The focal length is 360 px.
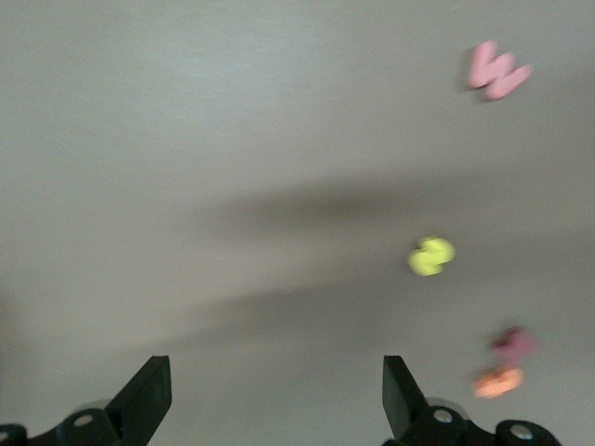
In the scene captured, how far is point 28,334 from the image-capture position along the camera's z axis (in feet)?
0.836

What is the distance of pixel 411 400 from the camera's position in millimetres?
115

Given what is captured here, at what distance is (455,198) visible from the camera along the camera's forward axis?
243 mm

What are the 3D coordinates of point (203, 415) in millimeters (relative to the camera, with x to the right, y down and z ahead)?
(-76, 147, 278)

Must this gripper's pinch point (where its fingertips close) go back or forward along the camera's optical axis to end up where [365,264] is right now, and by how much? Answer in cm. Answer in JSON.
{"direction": "forward", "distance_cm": 8.8}

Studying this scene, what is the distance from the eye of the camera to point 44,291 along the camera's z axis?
0.248 metres

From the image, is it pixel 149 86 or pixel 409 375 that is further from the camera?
pixel 149 86

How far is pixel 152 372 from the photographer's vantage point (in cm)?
13.3

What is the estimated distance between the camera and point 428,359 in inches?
10.78

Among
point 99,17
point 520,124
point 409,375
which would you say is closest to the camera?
point 409,375

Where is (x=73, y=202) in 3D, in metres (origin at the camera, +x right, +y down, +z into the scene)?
(-0.148, -0.016, 0.233)

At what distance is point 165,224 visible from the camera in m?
0.239

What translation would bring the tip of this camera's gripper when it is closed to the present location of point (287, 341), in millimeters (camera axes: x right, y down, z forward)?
(1, 22, 100)

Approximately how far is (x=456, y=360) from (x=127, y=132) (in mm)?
285

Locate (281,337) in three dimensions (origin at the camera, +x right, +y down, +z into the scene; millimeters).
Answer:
(-14, 81, 264)

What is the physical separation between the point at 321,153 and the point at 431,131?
7.3 centimetres

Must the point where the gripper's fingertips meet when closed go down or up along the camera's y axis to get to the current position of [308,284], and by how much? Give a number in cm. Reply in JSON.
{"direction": "up", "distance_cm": 2.2}

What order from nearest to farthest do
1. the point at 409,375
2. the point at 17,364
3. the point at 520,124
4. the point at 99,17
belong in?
the point at 409,375
the point at 99,17
the point at 520,124
the point at 17,364

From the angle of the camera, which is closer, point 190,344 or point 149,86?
point 149,86

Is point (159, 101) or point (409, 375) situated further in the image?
point (159, 101)

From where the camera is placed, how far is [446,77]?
223mm

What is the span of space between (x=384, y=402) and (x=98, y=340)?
8.38 inches

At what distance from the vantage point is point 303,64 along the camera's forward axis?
0.715 ft

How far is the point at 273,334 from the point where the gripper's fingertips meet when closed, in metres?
0.100

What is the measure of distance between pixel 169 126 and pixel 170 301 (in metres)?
0.119

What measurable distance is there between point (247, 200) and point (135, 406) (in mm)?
143
